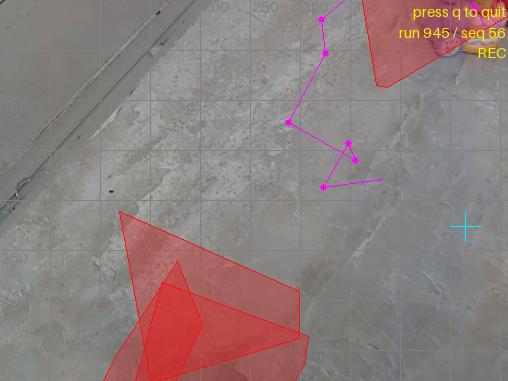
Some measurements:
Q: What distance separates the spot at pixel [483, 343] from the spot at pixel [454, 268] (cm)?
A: That's roughly 3.1cm.
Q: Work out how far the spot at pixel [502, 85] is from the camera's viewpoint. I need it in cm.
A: Maybe 28.3cm.
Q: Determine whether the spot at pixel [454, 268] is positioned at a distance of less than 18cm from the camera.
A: No
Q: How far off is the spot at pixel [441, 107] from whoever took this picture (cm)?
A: Roughly 27.7cm.
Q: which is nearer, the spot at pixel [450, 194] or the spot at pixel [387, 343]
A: The nearer one is the spot at pixel [387, 343].
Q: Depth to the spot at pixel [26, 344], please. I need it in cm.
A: Maybe 21.8cm.
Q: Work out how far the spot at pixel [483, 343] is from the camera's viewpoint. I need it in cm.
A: That's 20.3cm.
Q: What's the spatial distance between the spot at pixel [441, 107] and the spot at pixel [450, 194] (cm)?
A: I get 5.5cm.
